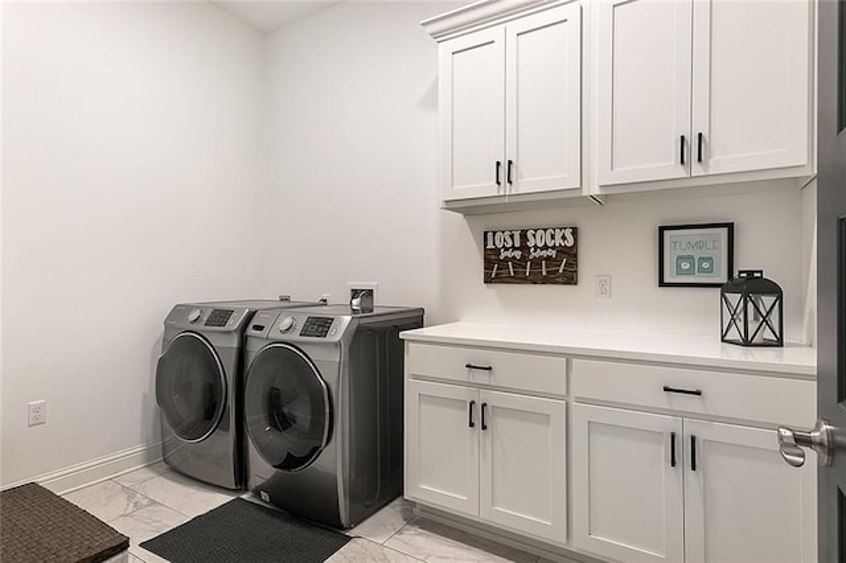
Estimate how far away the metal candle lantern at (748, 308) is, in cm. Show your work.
Edges: (751, 270), (751, 346)
Actual span ≈ 28.0 cm
Apparent span = 346 − 270 = 76 px
Focal length ≈ 470 px
Distance from the camera = focal length × actual span / apparent span = 470 × 28.0 / 76 = 173.2 cm
